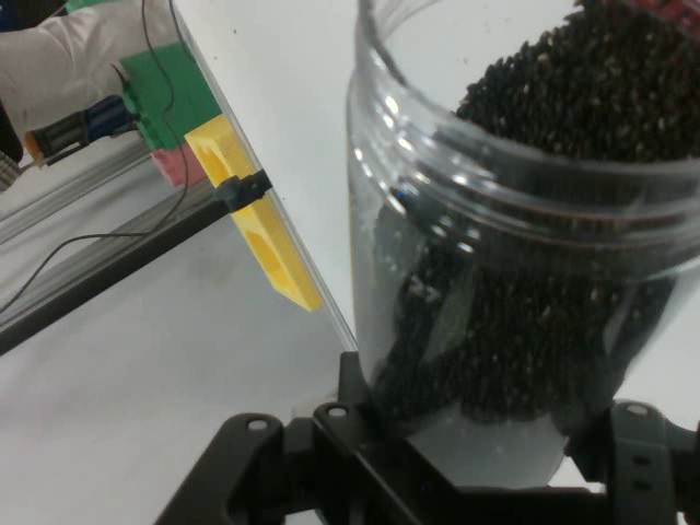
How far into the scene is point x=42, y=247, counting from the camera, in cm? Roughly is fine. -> 253 cm.
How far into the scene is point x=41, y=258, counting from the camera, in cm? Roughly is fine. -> 244 cm.
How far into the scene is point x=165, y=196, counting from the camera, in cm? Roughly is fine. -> 242 cm.
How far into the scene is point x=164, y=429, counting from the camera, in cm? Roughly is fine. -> 123 cm.
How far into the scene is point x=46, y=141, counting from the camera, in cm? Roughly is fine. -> 226 cm.
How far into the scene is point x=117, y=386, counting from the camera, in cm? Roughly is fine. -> 143 cm.
